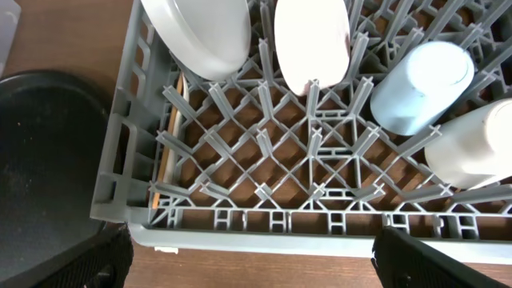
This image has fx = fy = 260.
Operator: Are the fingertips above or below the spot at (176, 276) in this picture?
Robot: Above
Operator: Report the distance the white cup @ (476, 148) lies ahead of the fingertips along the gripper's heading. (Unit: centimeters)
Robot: 13.0 centimeters
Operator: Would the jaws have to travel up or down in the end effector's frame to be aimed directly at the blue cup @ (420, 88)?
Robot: Up
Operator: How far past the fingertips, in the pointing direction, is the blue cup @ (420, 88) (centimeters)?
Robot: 15.9 centimeters
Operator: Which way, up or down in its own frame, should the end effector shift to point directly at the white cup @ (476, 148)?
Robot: Down
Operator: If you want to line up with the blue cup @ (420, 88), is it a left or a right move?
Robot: Right
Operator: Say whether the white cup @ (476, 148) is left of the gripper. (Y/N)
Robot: N
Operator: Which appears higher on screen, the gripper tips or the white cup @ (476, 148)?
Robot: The white cup @ (476, 148)
